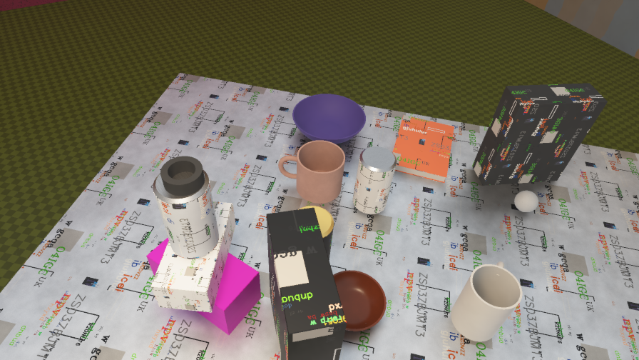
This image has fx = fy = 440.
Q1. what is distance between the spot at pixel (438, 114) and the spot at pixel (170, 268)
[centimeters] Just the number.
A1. 194.9

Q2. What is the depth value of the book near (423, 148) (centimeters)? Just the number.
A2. 96.1

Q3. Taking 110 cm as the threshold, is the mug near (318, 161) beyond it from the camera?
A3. No.

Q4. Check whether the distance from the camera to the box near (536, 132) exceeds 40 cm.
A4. Yes.

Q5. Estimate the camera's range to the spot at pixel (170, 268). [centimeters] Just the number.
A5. 58.5

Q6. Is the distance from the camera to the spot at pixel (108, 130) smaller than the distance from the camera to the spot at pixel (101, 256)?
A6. No.

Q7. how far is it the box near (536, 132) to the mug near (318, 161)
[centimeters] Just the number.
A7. 41.8

